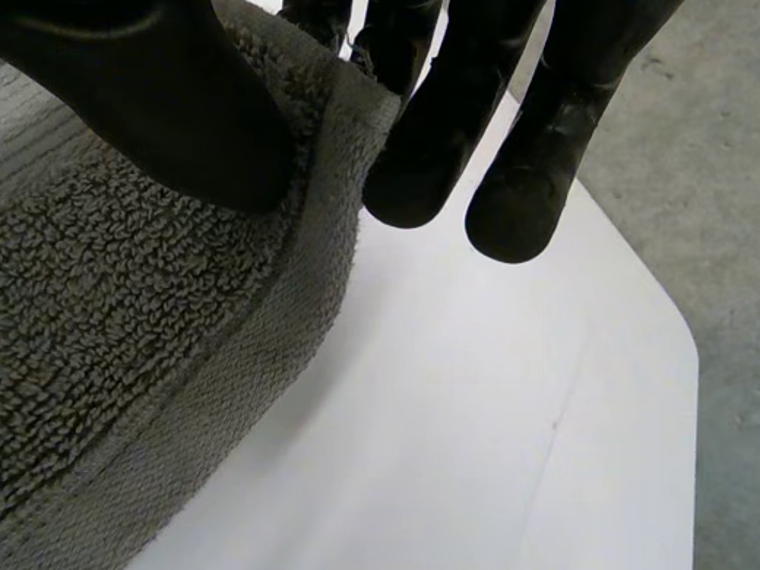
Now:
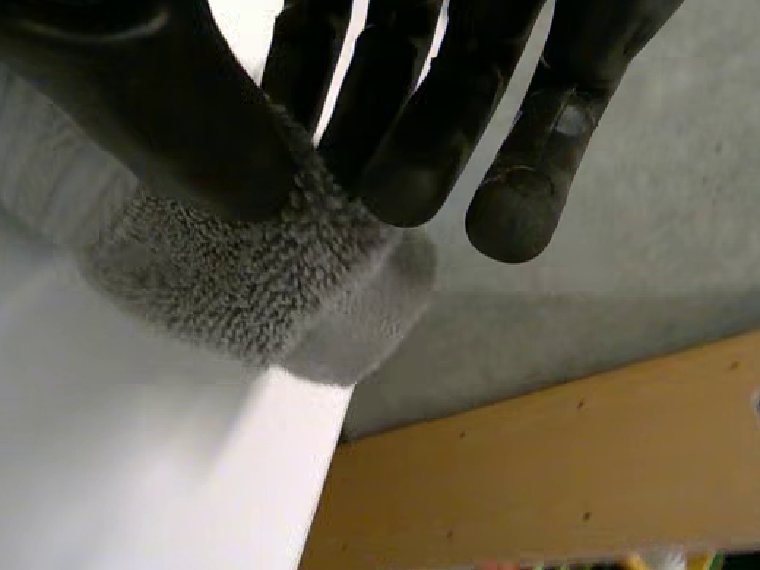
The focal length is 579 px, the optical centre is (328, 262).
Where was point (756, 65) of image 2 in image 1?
out of view
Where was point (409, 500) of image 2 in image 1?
out of view
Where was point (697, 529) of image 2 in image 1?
out of view
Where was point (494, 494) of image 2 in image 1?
out of view
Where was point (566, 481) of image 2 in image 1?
out of view
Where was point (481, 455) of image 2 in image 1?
out of view
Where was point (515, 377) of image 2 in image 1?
out of view
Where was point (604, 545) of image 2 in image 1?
out of view
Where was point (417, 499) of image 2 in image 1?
out of view
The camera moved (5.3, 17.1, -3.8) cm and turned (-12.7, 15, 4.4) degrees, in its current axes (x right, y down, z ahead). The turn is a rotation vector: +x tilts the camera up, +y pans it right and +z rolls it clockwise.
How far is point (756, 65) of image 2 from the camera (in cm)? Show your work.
Same point in image 1: out of view, so can't triangulate
Depth by eye ≈ 59.0 cm
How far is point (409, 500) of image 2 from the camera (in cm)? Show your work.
Same point in image 1: out of view, so can't triangulate
Depth by eye ≈ 98.2 cm
